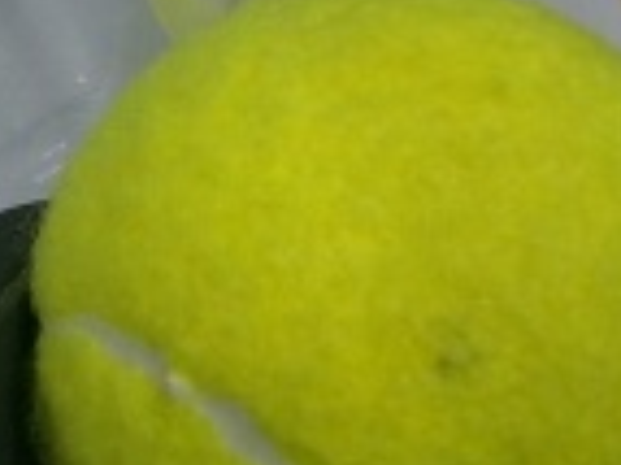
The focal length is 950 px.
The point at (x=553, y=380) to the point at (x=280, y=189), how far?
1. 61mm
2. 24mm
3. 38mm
2
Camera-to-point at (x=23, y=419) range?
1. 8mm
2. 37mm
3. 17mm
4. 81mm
4
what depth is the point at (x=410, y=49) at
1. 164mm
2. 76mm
2
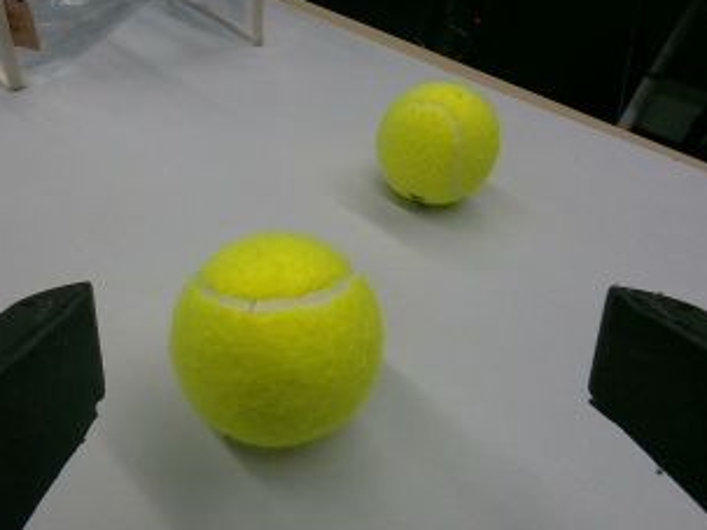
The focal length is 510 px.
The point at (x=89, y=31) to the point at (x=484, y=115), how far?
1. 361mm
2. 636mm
1
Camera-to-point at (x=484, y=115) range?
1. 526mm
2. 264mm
2
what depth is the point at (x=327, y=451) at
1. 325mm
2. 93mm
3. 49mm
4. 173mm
4
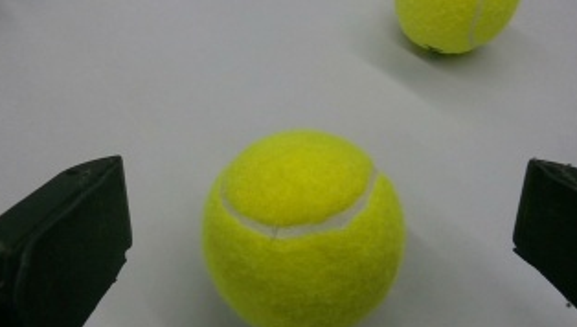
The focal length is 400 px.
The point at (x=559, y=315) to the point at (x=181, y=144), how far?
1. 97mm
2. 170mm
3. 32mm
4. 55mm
2
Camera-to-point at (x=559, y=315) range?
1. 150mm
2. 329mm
1
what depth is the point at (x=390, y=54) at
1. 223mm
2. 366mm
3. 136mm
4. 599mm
1
